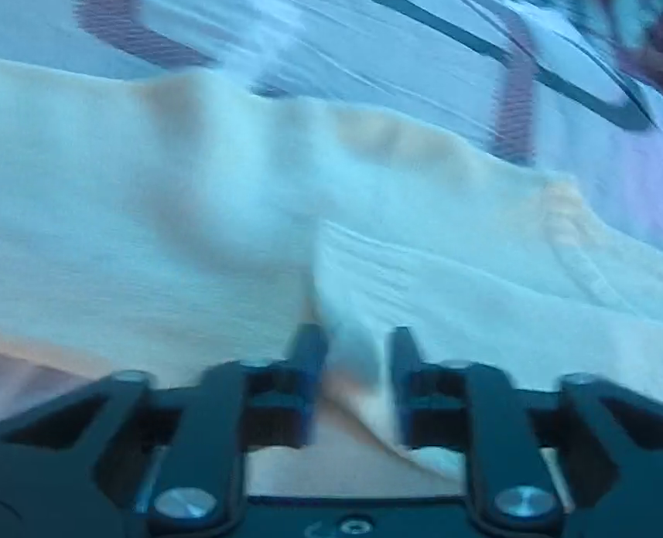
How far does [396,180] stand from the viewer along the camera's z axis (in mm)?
245

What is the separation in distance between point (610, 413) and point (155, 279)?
145 millimetres

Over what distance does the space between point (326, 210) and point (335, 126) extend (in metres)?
0.047

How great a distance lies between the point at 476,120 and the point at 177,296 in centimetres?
19.8

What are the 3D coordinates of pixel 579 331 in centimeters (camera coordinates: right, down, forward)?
(10.2, 2.8, 22.3)

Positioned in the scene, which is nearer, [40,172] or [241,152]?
[40,172]

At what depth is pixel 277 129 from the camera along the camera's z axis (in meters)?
0.240

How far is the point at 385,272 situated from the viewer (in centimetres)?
20.7

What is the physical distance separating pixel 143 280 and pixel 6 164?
7.3 centimetres

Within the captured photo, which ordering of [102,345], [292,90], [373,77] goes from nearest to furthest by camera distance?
[102,345], [292,90], [373,77]

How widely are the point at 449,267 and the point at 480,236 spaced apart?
32mm

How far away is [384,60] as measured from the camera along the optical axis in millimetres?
309

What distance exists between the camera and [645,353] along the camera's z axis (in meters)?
0.222

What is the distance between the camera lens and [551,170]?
0.905ft

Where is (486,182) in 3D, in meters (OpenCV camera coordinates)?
(0.072, -0.040, 0.260)

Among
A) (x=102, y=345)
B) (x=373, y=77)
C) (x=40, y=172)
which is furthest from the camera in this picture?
(x=373, y=77)

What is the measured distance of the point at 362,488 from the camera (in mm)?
157

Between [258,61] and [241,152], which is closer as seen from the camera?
[241,152]

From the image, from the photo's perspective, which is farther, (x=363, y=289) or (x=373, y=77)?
(x=373, y=77)

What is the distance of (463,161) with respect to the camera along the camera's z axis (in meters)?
0.260

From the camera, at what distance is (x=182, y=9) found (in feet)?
0.916

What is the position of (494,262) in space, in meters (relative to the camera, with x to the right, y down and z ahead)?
(0.069, -0.002, 0.238)

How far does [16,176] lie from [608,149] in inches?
12.98
